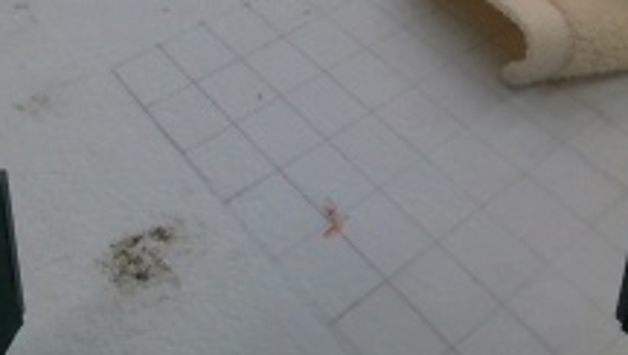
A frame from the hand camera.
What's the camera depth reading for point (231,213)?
18.4 centimeters
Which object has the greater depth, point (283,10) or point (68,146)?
point (283,10)
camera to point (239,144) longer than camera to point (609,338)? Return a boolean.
true
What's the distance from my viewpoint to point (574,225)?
18.9 centimeters
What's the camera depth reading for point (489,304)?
17.2 centimeters
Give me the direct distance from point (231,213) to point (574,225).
9.9 centimeters
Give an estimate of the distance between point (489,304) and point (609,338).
3.0 centimeters
